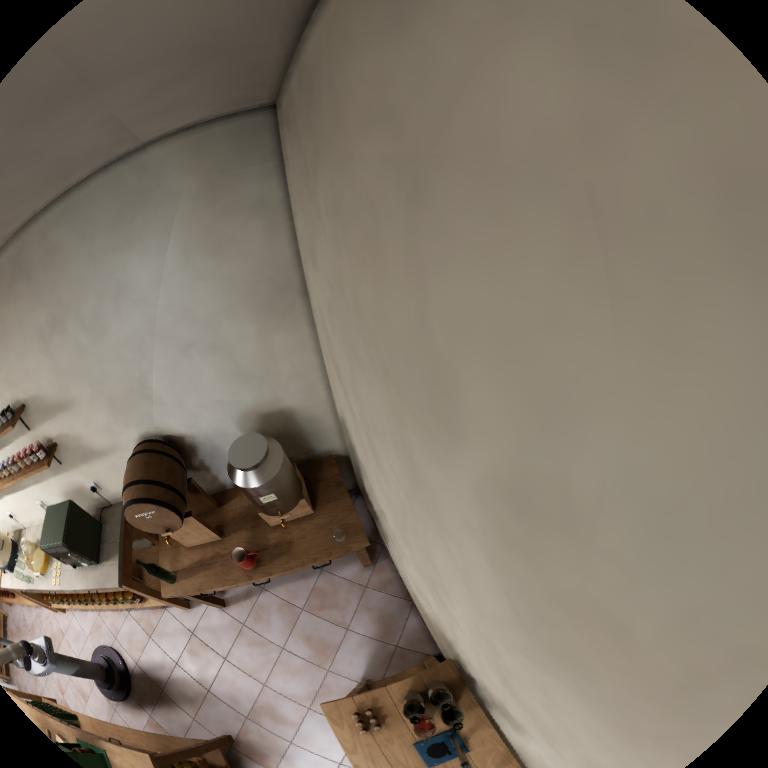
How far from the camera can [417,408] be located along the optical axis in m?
0.35

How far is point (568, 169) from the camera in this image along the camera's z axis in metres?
0.08

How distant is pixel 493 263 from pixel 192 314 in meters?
1.15

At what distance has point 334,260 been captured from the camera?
514 millimetres

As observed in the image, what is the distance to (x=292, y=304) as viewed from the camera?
1.12 m

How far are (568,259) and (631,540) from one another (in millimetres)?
143

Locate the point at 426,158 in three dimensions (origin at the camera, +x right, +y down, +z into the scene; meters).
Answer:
(0.029, -0.156, 0.161)

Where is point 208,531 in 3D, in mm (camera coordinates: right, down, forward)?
(-943, 792, 1246)

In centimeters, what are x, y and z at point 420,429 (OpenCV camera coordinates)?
(4.6, 5.8, 36.8)

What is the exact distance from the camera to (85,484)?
1081mm

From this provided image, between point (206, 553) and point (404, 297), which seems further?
point (206, 553)

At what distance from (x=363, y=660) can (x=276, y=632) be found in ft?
1.99

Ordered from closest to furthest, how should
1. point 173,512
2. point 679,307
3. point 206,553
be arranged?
1. point 679,307
2. point 173,512
3. point 206,553

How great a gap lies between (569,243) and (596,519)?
0.14 metres

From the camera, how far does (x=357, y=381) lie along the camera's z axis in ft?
2.24

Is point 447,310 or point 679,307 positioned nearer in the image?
point 679,307

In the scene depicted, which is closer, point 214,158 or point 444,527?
point 444,527

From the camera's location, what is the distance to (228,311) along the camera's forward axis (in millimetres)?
1016

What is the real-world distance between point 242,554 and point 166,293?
1.30 metres

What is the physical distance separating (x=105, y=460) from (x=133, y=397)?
56.2 cm

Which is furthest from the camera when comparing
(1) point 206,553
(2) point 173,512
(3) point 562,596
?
(1) point 206,553

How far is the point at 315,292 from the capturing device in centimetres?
90.7

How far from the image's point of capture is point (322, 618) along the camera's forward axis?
1.48 m
